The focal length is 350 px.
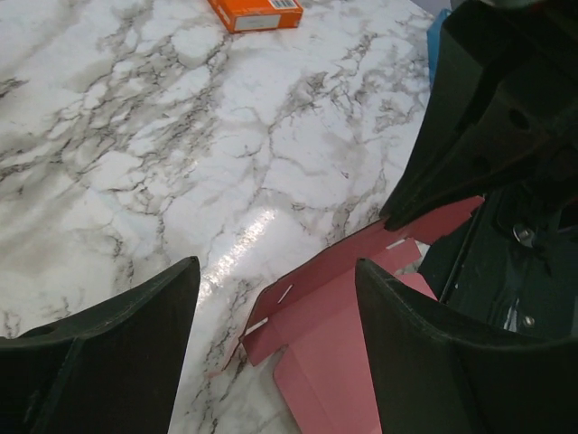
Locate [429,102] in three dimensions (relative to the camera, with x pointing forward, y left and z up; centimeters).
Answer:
(14.4, -5.6, 4.9)

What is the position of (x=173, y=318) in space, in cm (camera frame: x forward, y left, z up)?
(11.4, 3.8, -3.1)

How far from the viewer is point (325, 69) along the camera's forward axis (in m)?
0.433

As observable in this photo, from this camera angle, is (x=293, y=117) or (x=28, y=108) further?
(x=293, y=117)

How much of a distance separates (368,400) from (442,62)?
0.220 meters

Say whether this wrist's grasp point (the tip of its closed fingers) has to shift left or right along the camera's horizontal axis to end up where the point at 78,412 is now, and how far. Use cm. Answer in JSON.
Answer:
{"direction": "left", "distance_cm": 3.4}

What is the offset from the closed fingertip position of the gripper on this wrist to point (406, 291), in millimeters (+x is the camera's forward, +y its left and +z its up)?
(-47, -40, -2)

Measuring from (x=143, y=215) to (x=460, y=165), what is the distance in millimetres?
230

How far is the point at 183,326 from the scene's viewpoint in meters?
0.125

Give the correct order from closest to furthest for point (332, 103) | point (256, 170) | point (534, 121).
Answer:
point (534, 121) < point (256, 170) < point (332, 103)

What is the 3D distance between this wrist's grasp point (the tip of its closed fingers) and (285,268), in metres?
0.143

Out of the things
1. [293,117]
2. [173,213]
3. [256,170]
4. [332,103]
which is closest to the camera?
[173,213]

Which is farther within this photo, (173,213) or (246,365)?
(173,213)

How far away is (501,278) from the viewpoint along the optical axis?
35.0cm

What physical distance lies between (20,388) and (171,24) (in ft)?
1.409

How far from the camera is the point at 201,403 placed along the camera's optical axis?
228 millimetres

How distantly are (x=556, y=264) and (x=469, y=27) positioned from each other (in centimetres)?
37.3

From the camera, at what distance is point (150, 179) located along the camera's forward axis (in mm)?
294

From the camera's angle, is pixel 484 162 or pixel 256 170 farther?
pixel 256 170

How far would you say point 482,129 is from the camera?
12.2 centimetres

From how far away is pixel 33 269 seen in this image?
0.778 feet

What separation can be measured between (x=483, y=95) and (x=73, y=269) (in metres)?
0.262

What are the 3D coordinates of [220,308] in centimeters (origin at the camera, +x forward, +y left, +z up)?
(26.0, 5.2, -6.4)

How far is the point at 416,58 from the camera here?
1.665ft

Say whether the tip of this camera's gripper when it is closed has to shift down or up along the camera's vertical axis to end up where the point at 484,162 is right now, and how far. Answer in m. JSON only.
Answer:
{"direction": "up", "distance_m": 0.041}

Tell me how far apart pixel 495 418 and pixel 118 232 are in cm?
26.8

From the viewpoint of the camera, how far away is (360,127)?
1.312ft
